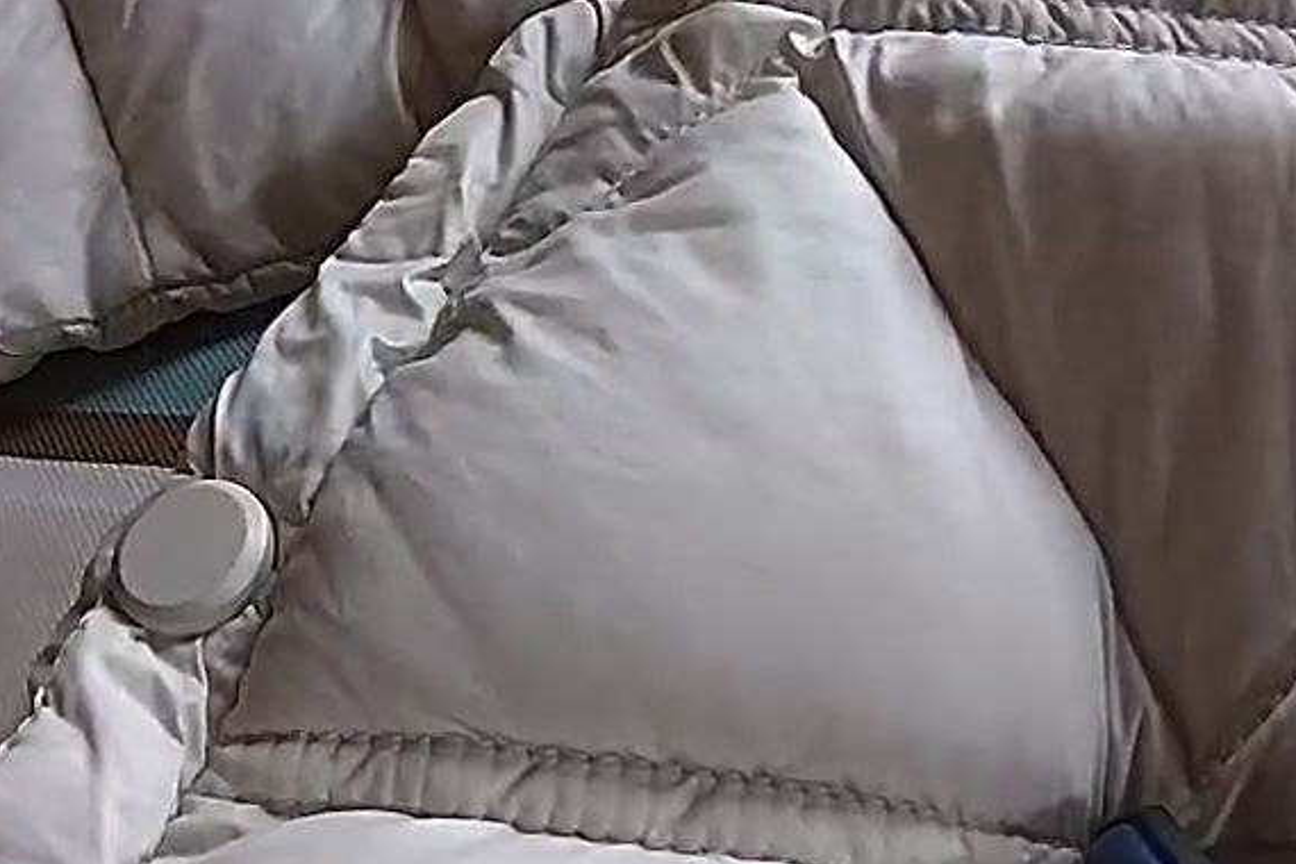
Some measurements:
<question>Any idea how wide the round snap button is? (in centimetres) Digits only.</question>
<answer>1.4</answer>
